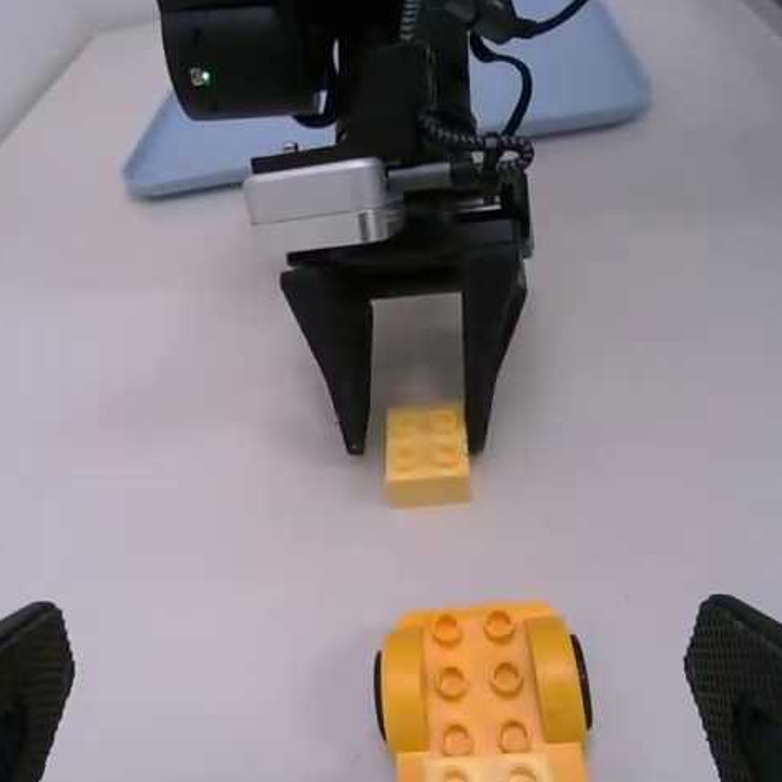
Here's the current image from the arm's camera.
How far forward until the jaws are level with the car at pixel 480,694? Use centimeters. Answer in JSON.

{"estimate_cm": 6.1}

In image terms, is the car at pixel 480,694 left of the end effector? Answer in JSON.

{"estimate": false}

